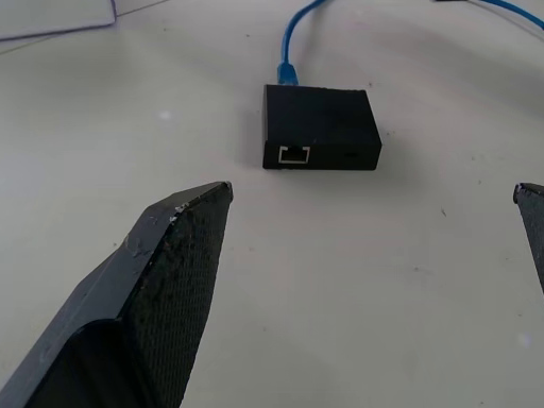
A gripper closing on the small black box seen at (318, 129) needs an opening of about five centimetres.
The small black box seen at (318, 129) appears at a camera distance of nineteen centimetres.
